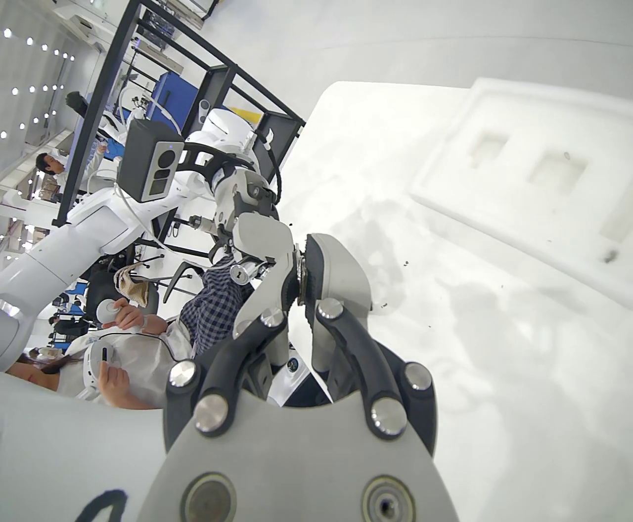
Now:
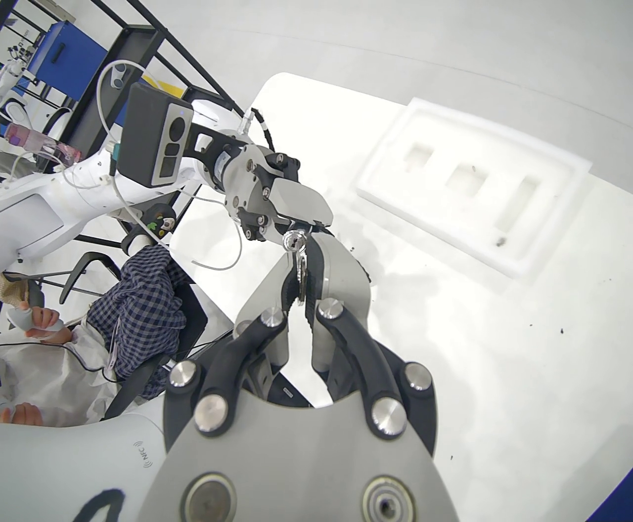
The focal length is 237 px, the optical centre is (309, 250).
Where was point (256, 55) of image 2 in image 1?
[326, 71]
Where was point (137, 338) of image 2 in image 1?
[208, 338]
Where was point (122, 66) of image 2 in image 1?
[205, 104]
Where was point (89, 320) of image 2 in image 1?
[181, 318]
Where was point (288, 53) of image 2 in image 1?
[356, 62]
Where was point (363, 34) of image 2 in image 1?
[434, 24]
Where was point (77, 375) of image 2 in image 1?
[166, 364]
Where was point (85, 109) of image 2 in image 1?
hidden
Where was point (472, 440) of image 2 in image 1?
[549, 520]
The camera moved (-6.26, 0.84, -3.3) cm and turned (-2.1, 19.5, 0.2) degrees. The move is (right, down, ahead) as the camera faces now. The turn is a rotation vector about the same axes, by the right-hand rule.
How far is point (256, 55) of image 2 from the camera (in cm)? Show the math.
Match in image 1: (326, 71)
Lens distortion: too large to triangulate
Depth ≈ 155.4 cm
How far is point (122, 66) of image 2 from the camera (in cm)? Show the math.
Match in image 1: (205, 104)
Lens distortion: too large to triangulate
Depth ≈ 75.8 cm
